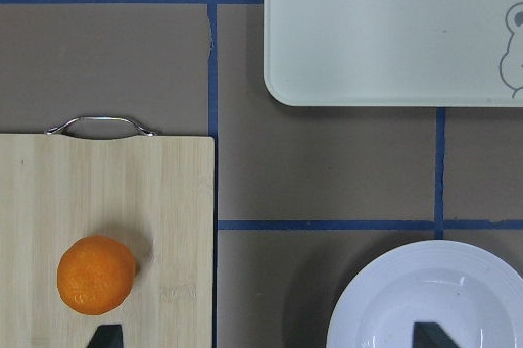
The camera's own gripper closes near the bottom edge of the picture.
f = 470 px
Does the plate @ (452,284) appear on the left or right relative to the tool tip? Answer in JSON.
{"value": "right"}

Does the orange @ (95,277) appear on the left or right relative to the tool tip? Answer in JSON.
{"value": "left"}

